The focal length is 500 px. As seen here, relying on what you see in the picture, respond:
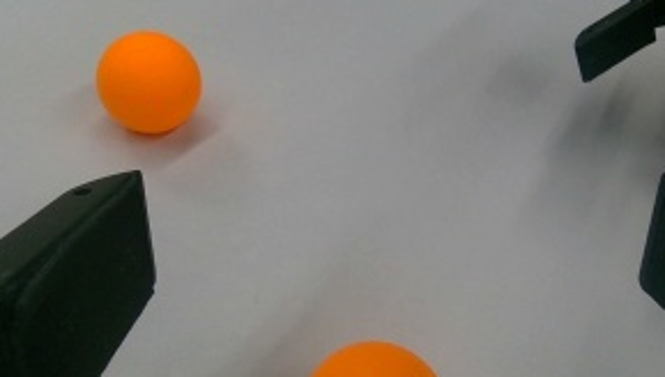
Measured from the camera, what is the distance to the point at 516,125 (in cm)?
26.0

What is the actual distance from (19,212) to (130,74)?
0.063m

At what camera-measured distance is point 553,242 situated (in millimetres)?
211

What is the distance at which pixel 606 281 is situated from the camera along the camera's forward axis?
7.95 inches

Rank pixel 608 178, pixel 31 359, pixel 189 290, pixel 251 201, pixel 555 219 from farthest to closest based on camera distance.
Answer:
pixel 608 178
pixel 555 219
pixel 251 201
pixel 189 290
pixel 31 359

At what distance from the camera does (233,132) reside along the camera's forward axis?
22.1 cm

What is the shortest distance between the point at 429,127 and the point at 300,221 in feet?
0.296

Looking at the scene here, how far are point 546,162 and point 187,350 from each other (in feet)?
0.610

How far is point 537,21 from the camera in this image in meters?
0.336

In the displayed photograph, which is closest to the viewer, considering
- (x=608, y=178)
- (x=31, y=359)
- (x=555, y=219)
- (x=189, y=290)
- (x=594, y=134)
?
(x=31, y=359)

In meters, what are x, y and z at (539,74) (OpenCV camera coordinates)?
(0.124, -0.068, 0.294)

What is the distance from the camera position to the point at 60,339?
6.7 cm

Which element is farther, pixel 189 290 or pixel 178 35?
pixel 178 35

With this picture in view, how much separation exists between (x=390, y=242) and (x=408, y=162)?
0.047 metres

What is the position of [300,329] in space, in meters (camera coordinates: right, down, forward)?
(-0.011, 0.047, 0.167)

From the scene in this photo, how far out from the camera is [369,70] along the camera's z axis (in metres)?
0.268

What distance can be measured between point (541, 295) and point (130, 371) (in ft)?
0.485

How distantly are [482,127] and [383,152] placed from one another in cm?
6.1

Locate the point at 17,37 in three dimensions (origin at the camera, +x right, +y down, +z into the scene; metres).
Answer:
(-0.149, -0.071, 0.237)

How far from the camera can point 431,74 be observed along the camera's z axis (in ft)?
0.906

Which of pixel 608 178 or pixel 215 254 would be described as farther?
pixel 608 178

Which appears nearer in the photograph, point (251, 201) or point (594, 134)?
point (251, 201)

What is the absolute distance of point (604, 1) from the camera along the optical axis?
374 mm
